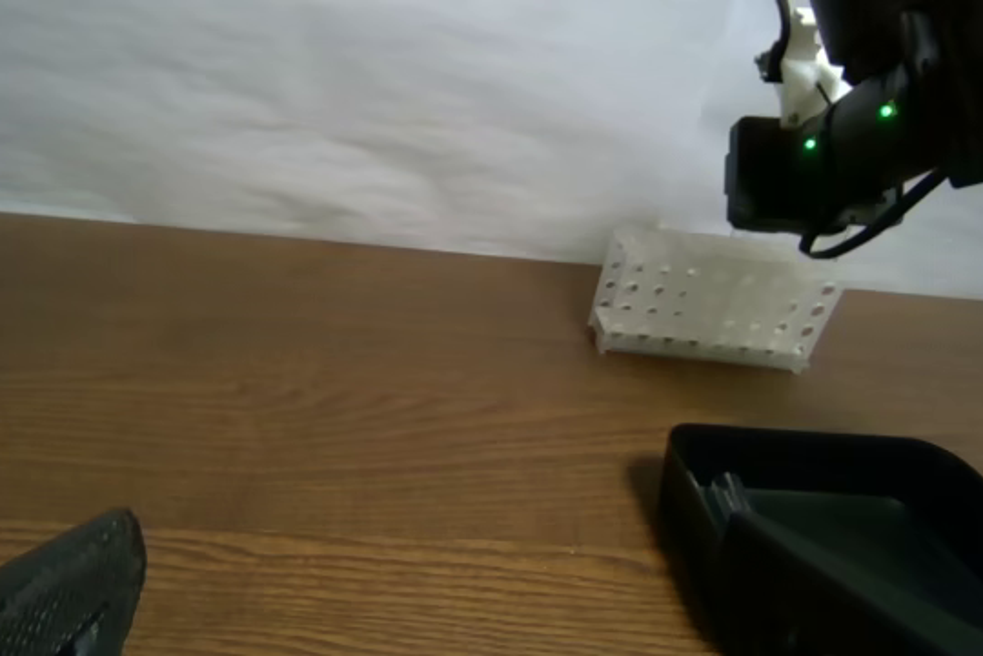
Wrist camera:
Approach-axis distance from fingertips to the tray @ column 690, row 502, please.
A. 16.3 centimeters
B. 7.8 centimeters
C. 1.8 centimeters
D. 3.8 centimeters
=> A
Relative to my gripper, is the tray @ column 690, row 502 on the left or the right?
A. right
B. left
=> A
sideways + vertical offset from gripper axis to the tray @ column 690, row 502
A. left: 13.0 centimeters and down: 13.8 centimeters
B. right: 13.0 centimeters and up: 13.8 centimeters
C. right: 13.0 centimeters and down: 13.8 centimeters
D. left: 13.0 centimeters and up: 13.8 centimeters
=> C
